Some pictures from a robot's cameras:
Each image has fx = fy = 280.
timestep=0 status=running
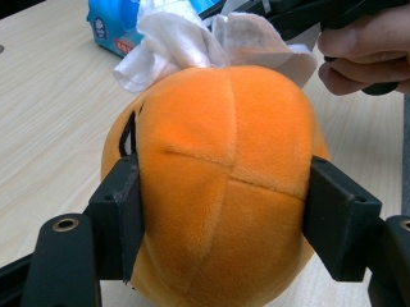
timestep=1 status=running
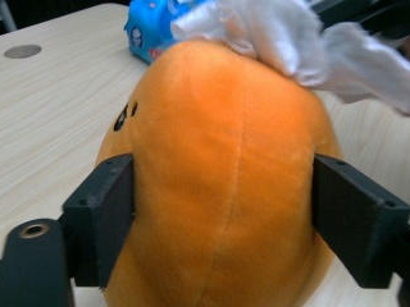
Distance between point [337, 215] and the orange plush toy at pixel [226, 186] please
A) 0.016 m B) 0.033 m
B)
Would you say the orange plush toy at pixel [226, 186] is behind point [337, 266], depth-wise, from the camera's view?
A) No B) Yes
A)
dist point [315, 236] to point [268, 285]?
0.023 m
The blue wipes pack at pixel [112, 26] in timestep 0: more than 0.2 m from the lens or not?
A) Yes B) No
A)
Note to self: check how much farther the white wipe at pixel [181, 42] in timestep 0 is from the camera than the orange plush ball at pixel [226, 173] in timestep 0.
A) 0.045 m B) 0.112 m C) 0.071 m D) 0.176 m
A)
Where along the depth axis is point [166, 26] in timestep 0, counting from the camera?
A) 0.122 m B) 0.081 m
A)
